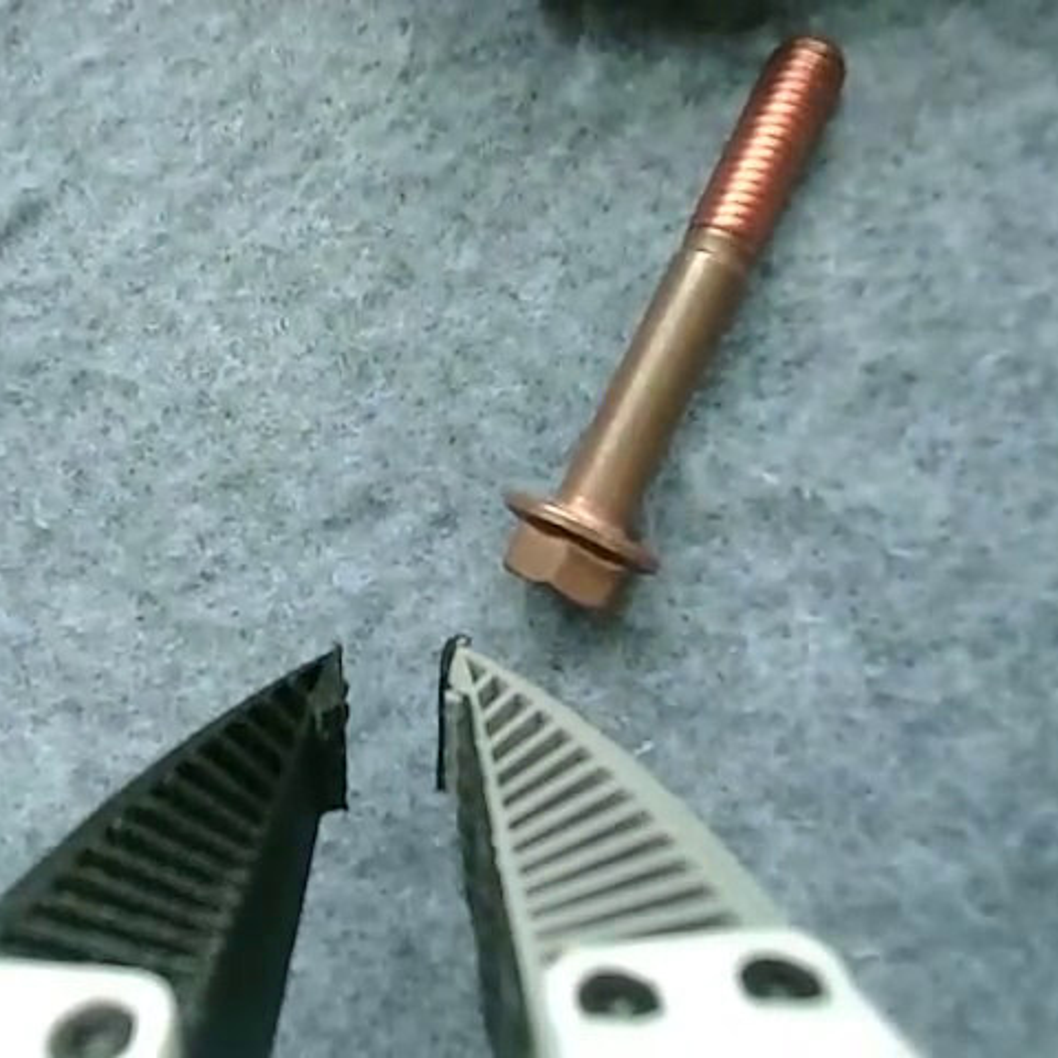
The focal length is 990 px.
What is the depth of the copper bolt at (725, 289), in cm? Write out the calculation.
True span ≈ 7.0 cm
Opposite edges: (549, 585), (836, 105)
Apparent span = √((836 - 549)² + (585 - 105)²) = 559 px
Distance = focal length · true span / apparent span = 990 · 7.0 / 559 = 12.4 cm
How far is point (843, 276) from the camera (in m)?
0.12
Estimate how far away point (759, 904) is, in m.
0.08
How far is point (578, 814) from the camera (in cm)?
9.6
